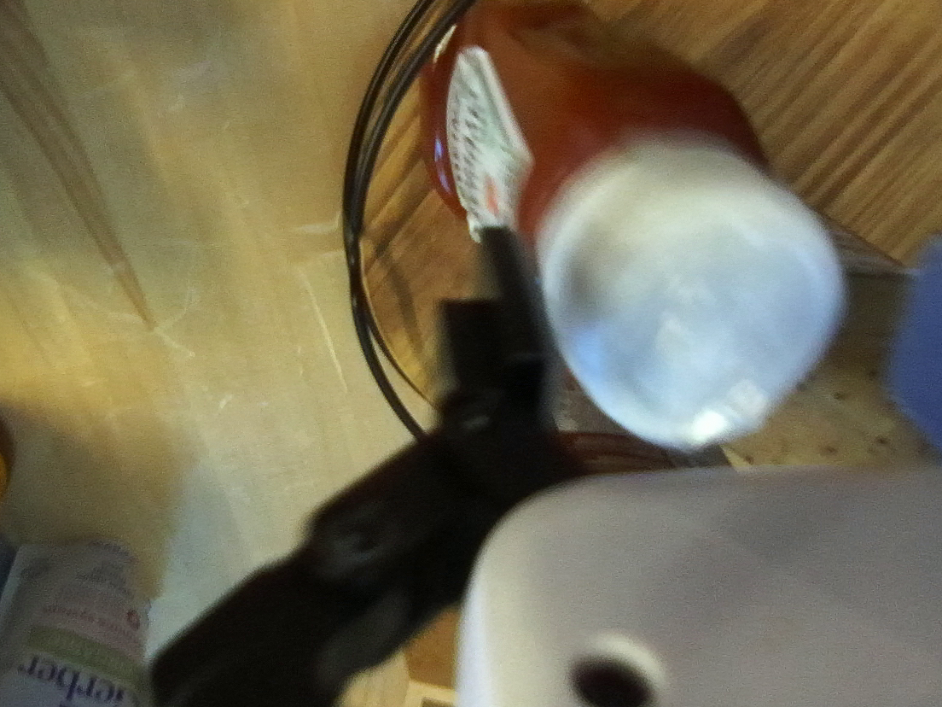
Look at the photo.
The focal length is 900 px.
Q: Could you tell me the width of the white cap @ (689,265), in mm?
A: 56 mm
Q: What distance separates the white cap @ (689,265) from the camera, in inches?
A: 6 in
